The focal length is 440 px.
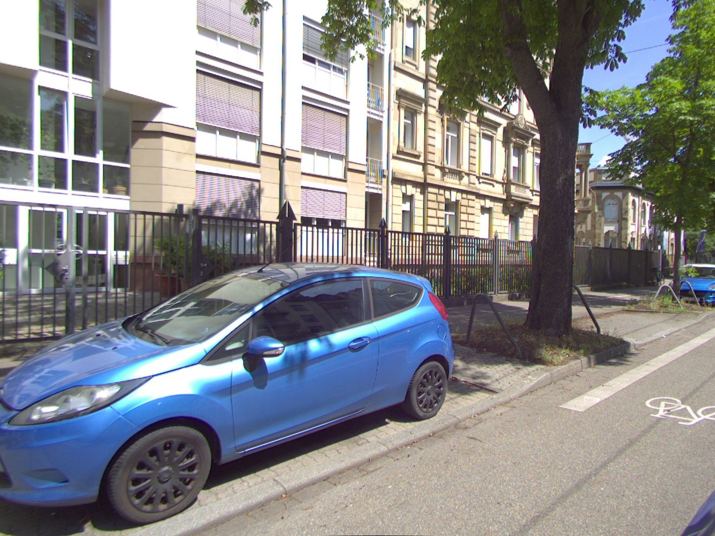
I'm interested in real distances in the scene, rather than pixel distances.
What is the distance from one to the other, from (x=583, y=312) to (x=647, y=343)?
312 cm

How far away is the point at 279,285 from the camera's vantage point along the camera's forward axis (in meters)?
3.51

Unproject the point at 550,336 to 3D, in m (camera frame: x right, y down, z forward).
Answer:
(3.19, 1.08, 7.18)

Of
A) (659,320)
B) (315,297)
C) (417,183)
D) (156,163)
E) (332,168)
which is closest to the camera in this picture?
(315,297)

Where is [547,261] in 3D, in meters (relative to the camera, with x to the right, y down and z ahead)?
(3.25, -0.10, 7.43)

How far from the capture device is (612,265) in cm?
2067

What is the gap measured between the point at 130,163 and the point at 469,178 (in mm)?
15605

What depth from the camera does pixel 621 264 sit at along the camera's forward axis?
2146cm

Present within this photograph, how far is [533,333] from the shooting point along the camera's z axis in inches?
285

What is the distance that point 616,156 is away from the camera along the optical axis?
14861mm

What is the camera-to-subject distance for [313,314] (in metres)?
4.41

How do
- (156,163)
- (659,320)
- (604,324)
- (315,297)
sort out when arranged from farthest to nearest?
(156,163)
(659,320)
(604,324)
(315,297)

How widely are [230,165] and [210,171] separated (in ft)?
2.33

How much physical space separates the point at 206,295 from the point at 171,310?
29cm

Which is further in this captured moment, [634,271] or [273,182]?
[634,271]

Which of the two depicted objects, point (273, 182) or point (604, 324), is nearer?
point (604, 324)

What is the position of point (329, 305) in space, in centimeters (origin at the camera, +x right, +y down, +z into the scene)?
(-26, 34, 429)

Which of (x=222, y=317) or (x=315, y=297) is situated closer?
(x=222, y=317)

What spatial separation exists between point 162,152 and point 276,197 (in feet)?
12.4

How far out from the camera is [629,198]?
38.6 metres

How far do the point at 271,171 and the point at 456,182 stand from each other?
32.9 ft

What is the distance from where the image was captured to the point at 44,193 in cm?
1177

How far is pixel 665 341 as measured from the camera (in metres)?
8.30
